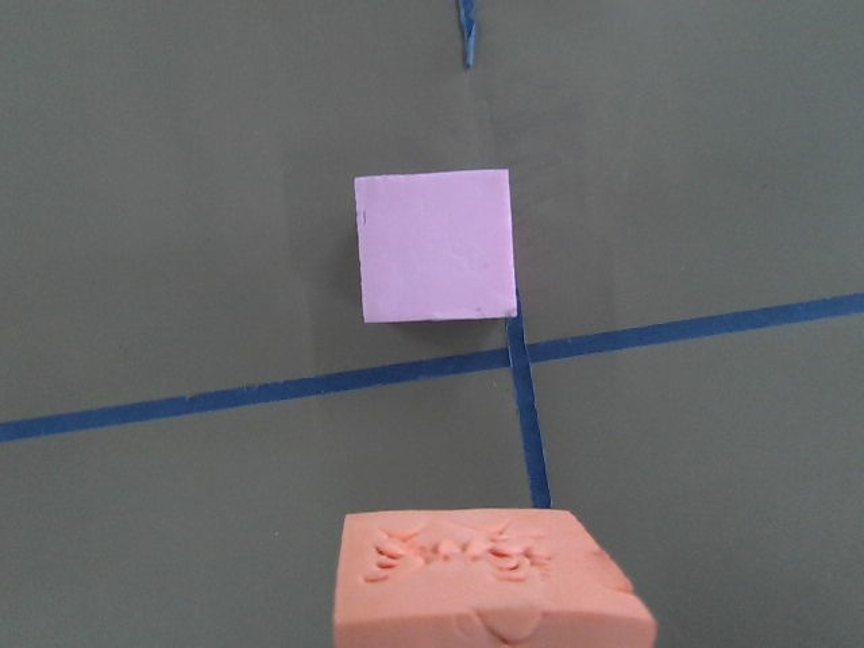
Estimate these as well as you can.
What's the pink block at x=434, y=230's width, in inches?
Close to 2.3 in.
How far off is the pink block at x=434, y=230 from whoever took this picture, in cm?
About 23.6 cm from the camera.
